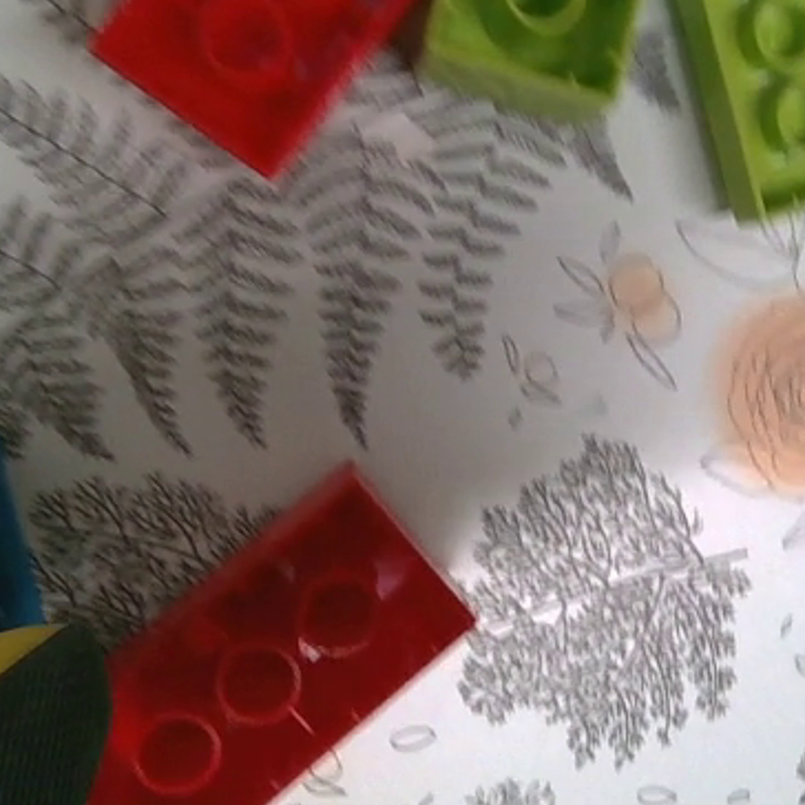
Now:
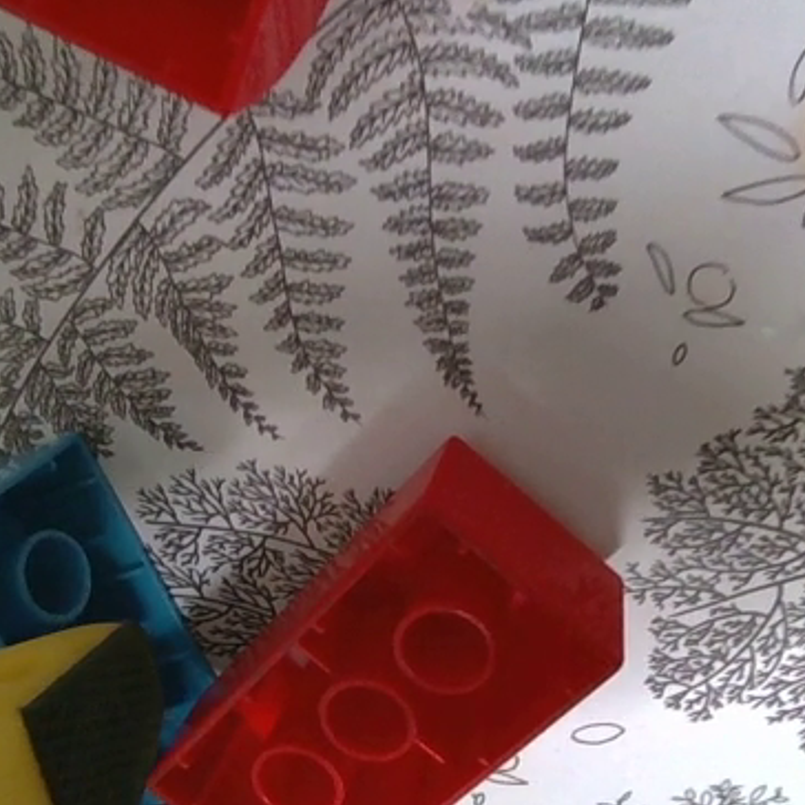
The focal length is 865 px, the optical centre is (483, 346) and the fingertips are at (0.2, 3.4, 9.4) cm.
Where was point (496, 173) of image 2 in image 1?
[407, 270]
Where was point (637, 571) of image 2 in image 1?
[463, 587]
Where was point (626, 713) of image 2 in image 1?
[439, 716]
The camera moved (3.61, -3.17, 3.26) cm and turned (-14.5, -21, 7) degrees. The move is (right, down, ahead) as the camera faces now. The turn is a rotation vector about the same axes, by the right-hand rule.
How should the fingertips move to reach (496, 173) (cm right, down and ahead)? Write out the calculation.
Same point in image 1: (407, 270)
Lens distortion: small
With the camera's turn undone = (407, 270) rotated by (14.5, 21, -7) degrees = (712, 21)
Shift in x = 712 − 496 = 216 px
Pixels from centre = 712 − 483 = 229 px
Depth = (focal length × move right − pixels from centre × move ahead) / shift = (865 × 3.61 − 229 × 3.26) / 216 = (3122.65 − 746.54) / 216 = 2376.11 / 216 = 11.0 cm
Right of the camera = (x − centre x) × depth / focal length = (496 − 483) × 11.0 / 865 = 0.2 cm
Down from the camera = (y − centre y) × depth / focal length = (173 − 346) × 11.0 / 865 = -2.2 cm
From the fingertips = (right, down, depth) − fingertips = (0.2, -2.2, 11.0) − (0.2, 3.4, 9.4) = (0.0, -5.6, 1.6) cm
Would closing now pinch that exact spot? no
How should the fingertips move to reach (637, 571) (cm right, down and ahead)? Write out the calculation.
Same point in image 1: (463, 587)
Lens distortion: small
With the camera's turn undone = (463, 587) rotated by (14.5, 21, -7) degrees = (805, 349)
Shift in y = 349 − 571 = -222 px
Pixels from centre = 349 − 346 = 3 px
Depth = (focal length × move down − pixels from centre × move ahead) / shift = (865 × (-3.17) − 3 × 3.26) / (-222) = (-2742.05 − 9.78) / (-222) = -2751.83 / (-222) = 12.4 cm
Right of the camera = (x − centre x) × depth / focal length = (637 − 483) × 12.4 / 865 = 2.2 cm
Down from the camera = (y − centre y) × depth / focal length = (571 − 346) × 12.4 / 865 = 3.2 cm
From the fingertips = (right, down, depth) − fingertips = (2.2, 3.2, 12.4) − (0.2, 3.4, 9.4) = (2.0, -0.2, 3.0) cm
Would closing now pinch that exact spot? no
